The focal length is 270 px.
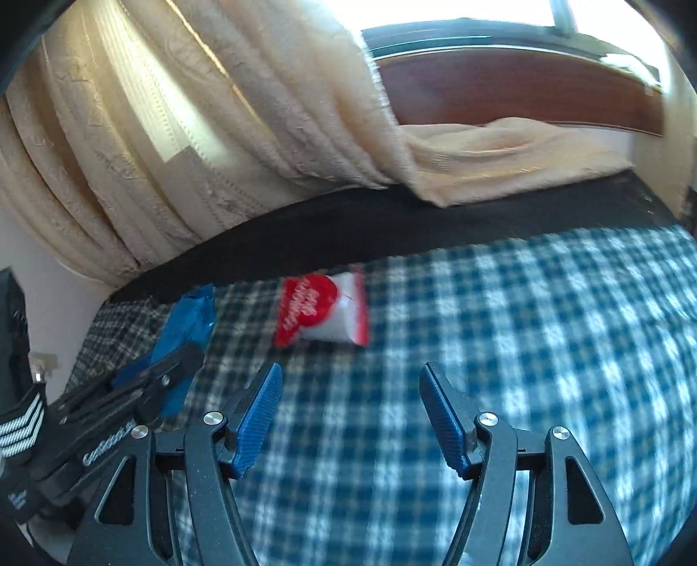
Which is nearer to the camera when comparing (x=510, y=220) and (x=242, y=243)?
(x=510, y=220)

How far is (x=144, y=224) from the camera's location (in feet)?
1.160

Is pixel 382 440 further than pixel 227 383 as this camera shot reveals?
No

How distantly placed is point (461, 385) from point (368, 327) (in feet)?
0.265

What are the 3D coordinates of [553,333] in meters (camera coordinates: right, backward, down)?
(0.137, -0.140, 0.026)

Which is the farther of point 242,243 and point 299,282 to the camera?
point 242,243

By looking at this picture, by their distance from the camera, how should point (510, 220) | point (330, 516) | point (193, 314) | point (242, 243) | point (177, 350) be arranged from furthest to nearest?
point (242, 243) → point (510, 220) → point (193, 314) → point (177, 350) → point (330, 516)

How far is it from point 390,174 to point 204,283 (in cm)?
26.9

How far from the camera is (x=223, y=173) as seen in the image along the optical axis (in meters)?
0.276

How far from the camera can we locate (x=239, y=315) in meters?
0.257

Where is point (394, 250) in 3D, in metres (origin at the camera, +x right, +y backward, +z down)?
(0.042, -0.241, -0.041)

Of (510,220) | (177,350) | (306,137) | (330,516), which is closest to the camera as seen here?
(330,516)

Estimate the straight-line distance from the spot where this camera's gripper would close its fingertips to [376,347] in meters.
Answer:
0.059

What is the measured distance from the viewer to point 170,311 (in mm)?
323

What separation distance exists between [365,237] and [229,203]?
22.9 centimetres

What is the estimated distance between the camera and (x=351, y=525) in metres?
0.110

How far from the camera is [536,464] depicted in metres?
0.056

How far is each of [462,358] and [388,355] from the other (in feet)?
0.164

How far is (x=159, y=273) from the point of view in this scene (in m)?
0.419

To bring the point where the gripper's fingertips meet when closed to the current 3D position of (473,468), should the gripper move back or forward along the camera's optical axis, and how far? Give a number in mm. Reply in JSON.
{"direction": "back", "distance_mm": 71}

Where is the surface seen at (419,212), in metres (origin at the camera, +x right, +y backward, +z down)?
(0.073, -0.262, -0.085)

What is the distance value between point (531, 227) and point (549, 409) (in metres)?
0.166

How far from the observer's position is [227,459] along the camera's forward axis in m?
0.060

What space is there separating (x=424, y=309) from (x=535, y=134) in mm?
260

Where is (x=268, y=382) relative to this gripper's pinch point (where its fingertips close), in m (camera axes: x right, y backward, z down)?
(-0.033, 0.030, -0.002)

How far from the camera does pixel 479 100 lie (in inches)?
9.01

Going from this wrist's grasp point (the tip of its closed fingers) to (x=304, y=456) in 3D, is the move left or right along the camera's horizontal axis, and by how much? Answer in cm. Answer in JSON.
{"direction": "left", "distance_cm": 2.9}
